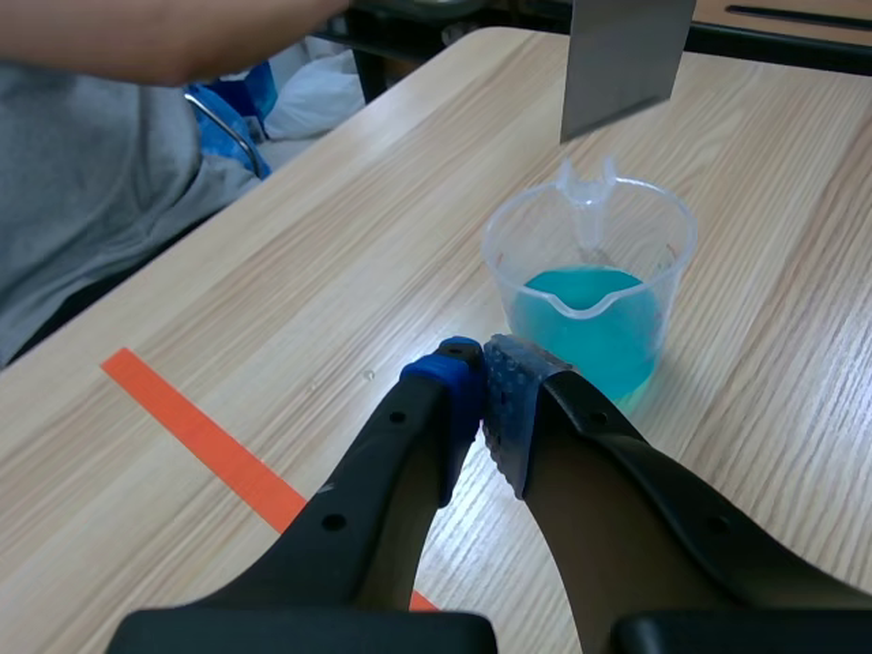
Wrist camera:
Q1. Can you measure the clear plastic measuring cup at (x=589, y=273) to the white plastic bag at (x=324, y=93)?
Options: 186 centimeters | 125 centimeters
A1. 186 centimeters

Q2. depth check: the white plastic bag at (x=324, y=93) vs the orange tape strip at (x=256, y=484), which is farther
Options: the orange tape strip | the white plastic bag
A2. the white plastic bag

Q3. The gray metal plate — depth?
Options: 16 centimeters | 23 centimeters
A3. 16 centimeters

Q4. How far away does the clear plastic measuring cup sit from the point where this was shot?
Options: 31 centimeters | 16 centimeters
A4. 31 centimeters

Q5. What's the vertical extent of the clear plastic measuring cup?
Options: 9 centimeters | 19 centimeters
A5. 9 centimeters

